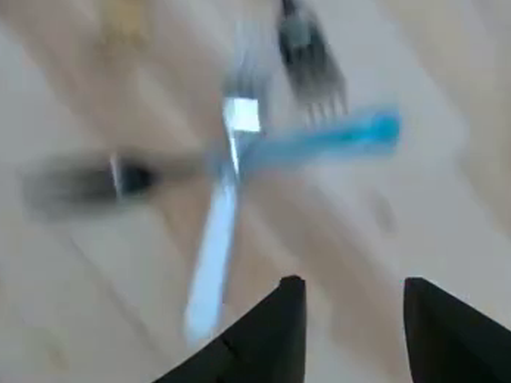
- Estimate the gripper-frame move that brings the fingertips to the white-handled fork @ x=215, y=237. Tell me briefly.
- Shift 6.6cm left, 4.9cm down and 15.1cm forward.
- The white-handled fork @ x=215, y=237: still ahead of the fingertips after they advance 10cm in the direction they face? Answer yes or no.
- Yes.
